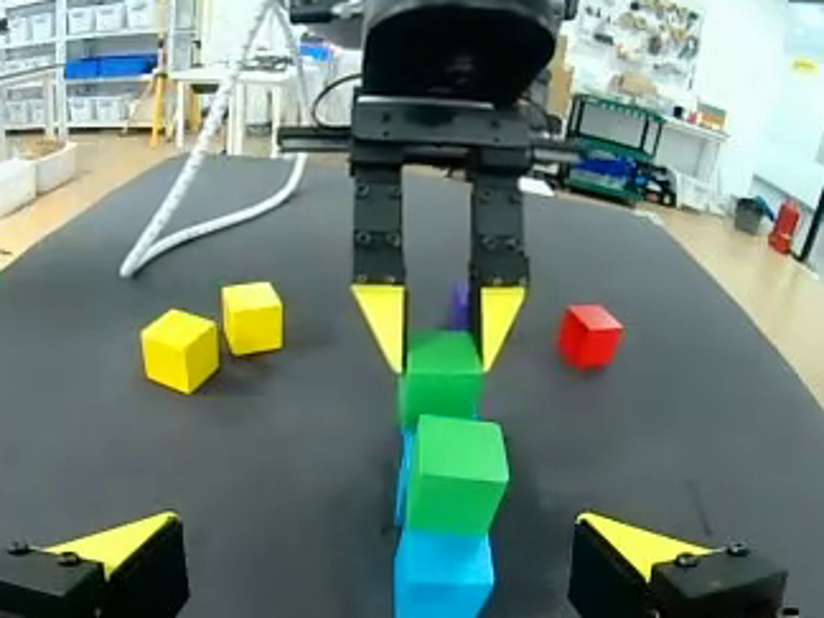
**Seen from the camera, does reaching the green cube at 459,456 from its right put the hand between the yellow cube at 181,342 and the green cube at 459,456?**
No

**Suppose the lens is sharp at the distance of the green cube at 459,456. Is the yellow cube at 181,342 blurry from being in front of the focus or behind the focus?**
Behind the focus

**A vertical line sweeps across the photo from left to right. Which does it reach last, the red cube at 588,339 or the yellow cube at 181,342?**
The red cube

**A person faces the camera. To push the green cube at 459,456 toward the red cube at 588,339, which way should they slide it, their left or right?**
Left

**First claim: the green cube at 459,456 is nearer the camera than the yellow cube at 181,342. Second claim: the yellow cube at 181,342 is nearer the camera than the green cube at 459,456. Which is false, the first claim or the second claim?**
The second claim

